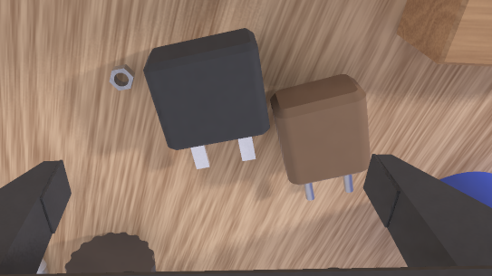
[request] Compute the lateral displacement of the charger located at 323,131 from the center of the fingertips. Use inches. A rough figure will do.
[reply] Probably 2 inches right.
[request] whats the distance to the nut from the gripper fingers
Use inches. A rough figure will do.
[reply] 3 inches away.
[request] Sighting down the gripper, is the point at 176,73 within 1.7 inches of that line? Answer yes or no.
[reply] yes
